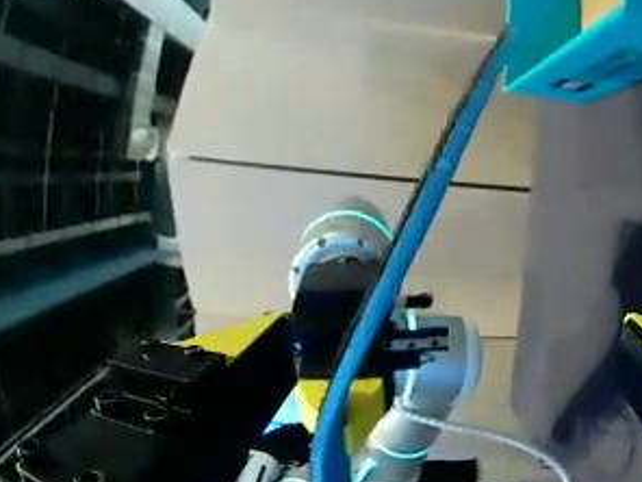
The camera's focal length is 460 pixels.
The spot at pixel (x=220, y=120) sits 67.2 in from the camera.
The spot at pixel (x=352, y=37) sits 66.5 in from the camera.
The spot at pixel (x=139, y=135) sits 254.8 in from the camera.
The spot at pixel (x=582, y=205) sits 25.0 in from the camera.
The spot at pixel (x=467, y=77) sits 64.9 in from the camera.
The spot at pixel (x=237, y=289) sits 79.5 in from the camera.
